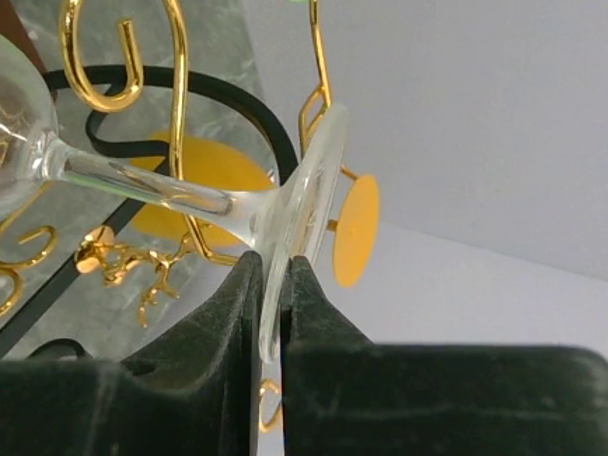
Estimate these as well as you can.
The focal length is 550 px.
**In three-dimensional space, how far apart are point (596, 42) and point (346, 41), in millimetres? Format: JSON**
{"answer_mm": 242}

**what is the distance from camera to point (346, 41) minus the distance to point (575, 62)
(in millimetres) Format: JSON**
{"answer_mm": 103}

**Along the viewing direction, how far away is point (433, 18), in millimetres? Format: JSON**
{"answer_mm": 518}

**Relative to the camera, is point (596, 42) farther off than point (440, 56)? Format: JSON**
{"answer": false}

